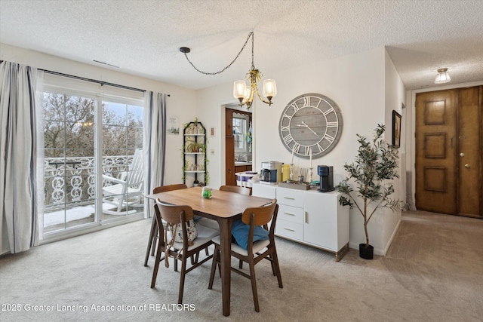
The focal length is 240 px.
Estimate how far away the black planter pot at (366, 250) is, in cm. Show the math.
Edge pixels: (366, 243), (366, 259)
True span ≈ 18.7 cm
Apparent span = 259 - 243 = 16 px
Distance from the camera = focal length · true span / apparent span = 240 · 18.7 / 16 = 280.5 cm
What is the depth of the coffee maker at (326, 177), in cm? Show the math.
Edge pixels: (325, 165), (326, 192)
True span ≈ 33.6 cm
Apparent span = √((326 - 325)² + (192 - 165)²) = 27 px
Distance from the camera = focal length · true span / apparent span = 240 · 33.6 / 27 = 298.7 cm
